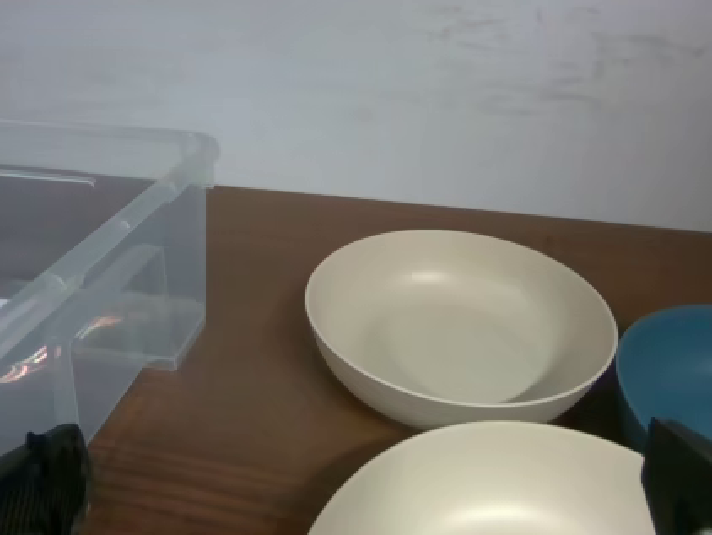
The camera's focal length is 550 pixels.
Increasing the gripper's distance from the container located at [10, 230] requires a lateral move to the right.
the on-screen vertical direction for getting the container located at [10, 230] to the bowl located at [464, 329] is down
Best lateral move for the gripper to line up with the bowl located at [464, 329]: right.
